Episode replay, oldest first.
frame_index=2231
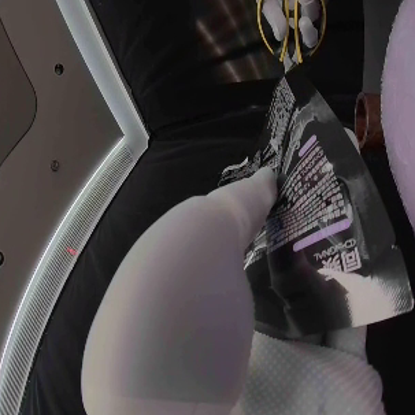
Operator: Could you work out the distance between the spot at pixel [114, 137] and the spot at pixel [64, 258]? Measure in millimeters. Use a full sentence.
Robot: The straight-line distance between the spot at pixel [114, 137] and the spot at pixel [64, 258] is 851 millimeters.
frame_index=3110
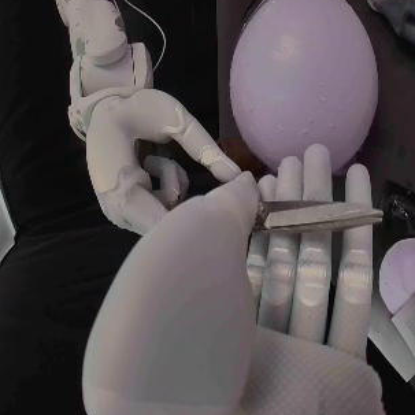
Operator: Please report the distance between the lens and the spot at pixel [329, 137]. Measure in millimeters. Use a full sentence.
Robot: The distance from the camera to the spot at pixel [329, 137] is 125 millimeters.
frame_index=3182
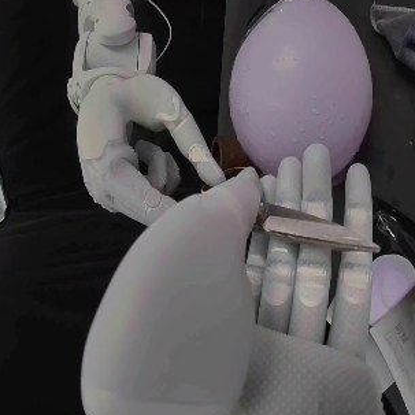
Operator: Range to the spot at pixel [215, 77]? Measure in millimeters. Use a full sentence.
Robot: In camera coordinates, the spot at pixel [215, 77] has a depth of 1175 millimeters.
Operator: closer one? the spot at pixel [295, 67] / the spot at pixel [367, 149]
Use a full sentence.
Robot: Depth-wise, of the spot at pixel [295, 67] and the spot at pixel [367, 149], the nearer is the spot at pixel [295, 67].
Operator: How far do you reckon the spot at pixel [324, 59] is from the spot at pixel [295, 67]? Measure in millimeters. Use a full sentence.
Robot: A straight line from the spot at pixel [324, 59] to the spot at pixel [295, 67] would be 24 millimeters long.
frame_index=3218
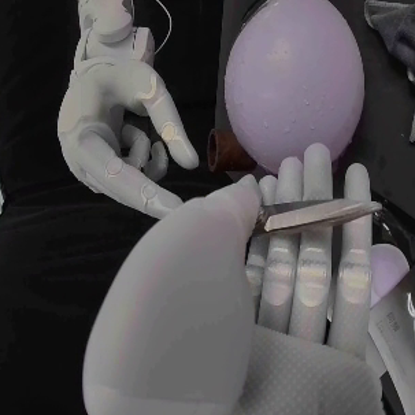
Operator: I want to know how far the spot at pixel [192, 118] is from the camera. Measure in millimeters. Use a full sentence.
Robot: In this image, the depth of the spot at pixel [192, 118] is roughly 1251 millimeters.
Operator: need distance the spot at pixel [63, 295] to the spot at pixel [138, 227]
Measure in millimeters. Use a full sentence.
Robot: The 3D distance between the spot at pixel [63, 295] and the spot at pixel [138, 227] comes to 419 millimeters.
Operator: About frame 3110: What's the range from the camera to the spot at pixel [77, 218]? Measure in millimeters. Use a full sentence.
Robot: Along the camera's viewing axis, the spot at pixel [77, 218] is 1122 millimeters out.
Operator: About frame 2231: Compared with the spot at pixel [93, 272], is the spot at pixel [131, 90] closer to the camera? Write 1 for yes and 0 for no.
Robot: 0
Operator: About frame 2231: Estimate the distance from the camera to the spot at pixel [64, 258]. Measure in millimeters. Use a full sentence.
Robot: By my estimate, the spot at pixel [64, 258] is 1141 millimeters from the camera.
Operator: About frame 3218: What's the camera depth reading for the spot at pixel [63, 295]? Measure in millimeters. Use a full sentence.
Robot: The depth of the spot at pixel [63, 295] is 565 millimeters.
